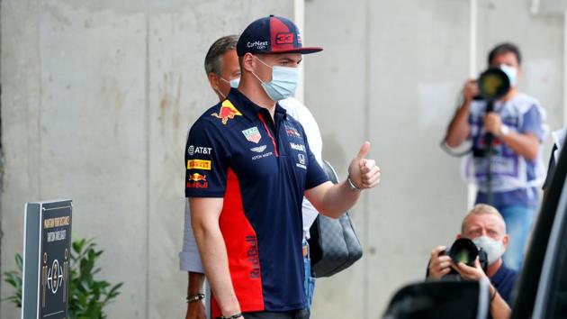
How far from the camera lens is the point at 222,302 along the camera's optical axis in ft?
26.6

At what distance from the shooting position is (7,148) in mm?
12820

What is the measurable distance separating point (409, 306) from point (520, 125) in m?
11.9

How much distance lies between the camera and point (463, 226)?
1066 cm

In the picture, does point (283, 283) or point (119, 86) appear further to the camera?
point (119, 86)

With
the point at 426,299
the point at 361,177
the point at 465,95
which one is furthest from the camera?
the point at 465,95

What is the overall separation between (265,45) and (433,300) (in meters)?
4.51

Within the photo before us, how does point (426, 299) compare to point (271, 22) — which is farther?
point (271, 22)

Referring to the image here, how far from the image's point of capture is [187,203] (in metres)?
9.15

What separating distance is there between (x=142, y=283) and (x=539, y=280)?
826cm

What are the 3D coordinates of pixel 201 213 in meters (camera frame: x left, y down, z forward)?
(0.28, 0.18, 8.24)

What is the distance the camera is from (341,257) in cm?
942

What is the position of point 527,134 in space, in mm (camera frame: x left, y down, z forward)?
(-1595, -162, 15875)

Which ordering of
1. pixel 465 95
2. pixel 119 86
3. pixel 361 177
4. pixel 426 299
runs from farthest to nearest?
pixel 465 95, pixel 119 86, pixel 361 177, pixel 426 299

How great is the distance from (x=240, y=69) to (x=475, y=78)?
783cm

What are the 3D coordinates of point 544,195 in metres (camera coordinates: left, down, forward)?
(-0.53, 0.07, 4.89)

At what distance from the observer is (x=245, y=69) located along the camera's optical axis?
8.77 m

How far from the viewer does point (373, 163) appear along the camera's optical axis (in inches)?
318

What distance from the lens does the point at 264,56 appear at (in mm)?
8695

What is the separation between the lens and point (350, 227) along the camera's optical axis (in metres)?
9.68

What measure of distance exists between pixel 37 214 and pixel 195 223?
0.91 m

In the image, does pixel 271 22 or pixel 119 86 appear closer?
pixel 271 22

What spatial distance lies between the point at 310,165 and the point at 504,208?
6.98 meters
